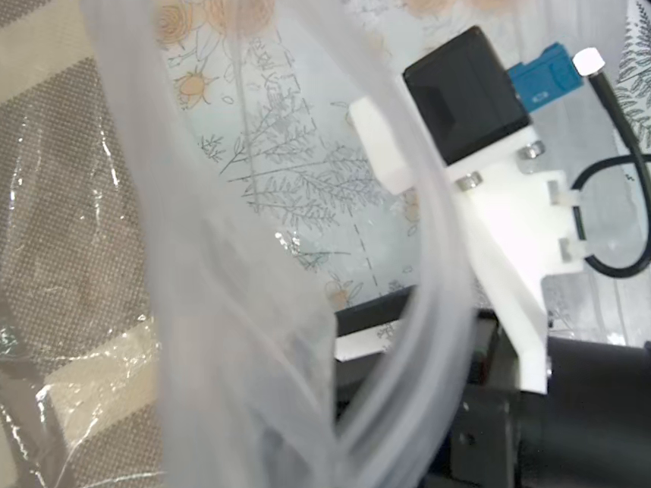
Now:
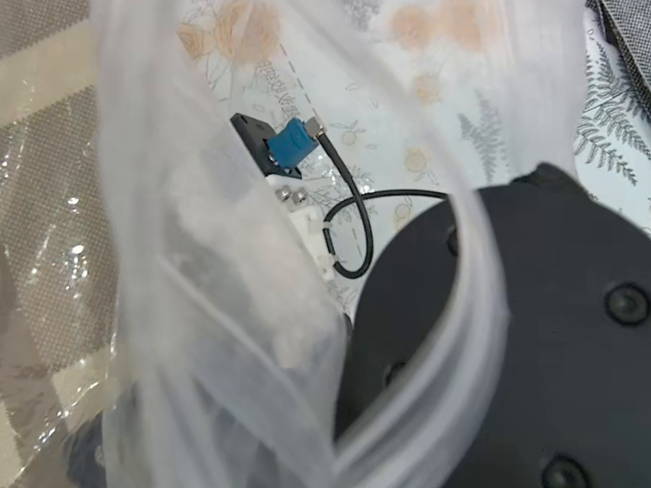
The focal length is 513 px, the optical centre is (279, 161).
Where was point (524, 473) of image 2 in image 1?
moved
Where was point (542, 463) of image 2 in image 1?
moved
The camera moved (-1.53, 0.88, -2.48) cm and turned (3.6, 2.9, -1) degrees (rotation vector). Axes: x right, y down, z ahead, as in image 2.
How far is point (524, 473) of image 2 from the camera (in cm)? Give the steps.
Same point in image 1: it moved, so can't triangulate
Estimated depth ≈ 7.7 cm
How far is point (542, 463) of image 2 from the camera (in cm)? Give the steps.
Same point in image 1: it moved, so can't triangulate
Estimated depth ≈ 7.7 cm
